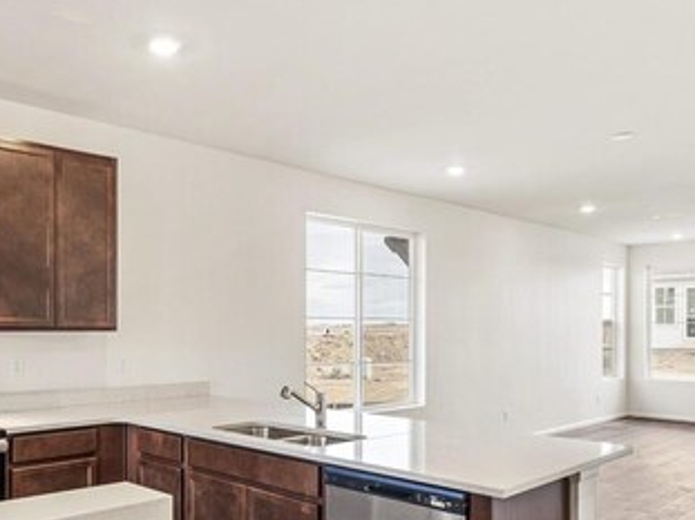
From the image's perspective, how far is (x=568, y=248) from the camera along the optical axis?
31.3 feet

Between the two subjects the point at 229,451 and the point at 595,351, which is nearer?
the point at 229,451

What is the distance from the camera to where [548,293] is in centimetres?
902

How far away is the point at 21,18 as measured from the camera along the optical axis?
2.79 meters

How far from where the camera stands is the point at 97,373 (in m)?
4.09

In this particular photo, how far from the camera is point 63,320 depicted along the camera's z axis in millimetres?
3687

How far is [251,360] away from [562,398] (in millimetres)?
5429

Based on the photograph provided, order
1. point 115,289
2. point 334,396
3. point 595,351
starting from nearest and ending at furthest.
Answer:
point 115,289 → point 334,396 → point 595,351

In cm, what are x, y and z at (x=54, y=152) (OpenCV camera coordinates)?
(-166, -61, 372)

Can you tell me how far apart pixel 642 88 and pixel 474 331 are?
3.93 m

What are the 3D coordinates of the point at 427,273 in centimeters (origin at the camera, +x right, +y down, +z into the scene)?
(74, 15, 694)

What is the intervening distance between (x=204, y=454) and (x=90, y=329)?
1.15 metres

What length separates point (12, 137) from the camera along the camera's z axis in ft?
12.2

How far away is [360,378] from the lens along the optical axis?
6.21m

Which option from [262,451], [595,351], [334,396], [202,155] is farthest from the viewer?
[595,351]

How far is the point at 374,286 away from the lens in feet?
21.2

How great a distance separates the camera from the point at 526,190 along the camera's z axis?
6774 millimetres

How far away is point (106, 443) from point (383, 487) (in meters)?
1.72

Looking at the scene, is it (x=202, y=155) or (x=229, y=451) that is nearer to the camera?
(x=229, y=451)

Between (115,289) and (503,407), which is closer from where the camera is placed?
(115,289)

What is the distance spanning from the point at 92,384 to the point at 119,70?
1.92 metres

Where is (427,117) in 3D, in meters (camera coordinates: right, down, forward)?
(0.45, -0.85, 4.39)

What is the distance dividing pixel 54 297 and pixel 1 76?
1.21 metres
